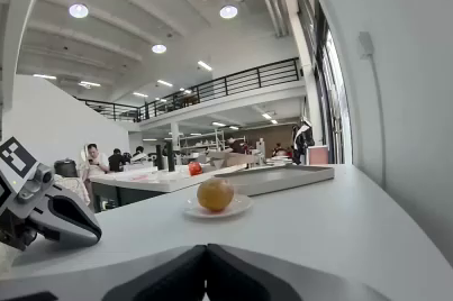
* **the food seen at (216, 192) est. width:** 7.0 centimeters
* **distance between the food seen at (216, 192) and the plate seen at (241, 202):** 7.4 centimeters
